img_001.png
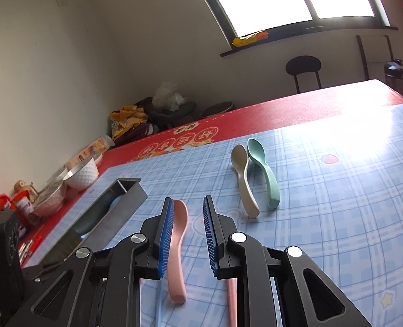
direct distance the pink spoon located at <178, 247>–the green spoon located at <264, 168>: 6.0 inches.
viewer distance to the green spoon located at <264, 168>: 9.5 inches.
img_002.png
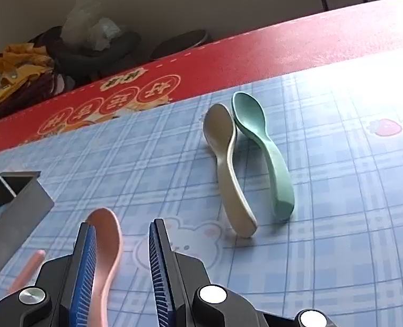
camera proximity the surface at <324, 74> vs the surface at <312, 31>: The surface at <324, 74>.
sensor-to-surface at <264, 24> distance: 46.0 inches.
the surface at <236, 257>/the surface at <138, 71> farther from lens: The surface at <138, 71>.
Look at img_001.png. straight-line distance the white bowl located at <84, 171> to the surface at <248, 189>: 21.4 inches.
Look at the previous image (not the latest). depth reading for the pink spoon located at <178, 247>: 7.4 inches.
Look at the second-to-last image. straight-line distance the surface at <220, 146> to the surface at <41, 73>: 43.9 inches.
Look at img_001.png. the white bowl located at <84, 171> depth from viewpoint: 20.6 inches.
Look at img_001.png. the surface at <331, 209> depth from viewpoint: 6.3 inches.
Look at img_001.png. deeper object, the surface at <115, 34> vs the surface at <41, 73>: The surface at <115, 34>.
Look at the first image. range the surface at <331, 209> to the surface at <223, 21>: 52.5 inches.
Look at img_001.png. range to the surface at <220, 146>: 15.7 inches.
